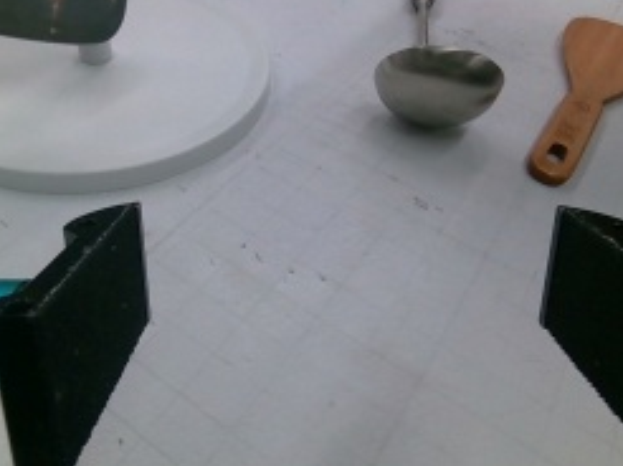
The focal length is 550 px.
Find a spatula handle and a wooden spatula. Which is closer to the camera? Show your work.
Spatula handle: at (560, 143), depth ≈ 32.0 cm
Wooden spatula: at (614, 56), depth ≈ 40.3 cm
Depths: 32.0 < 40.3
Answer: spatula handle
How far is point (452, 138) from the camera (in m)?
0.326
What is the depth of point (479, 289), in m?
0.250
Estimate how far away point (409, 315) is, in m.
0.236
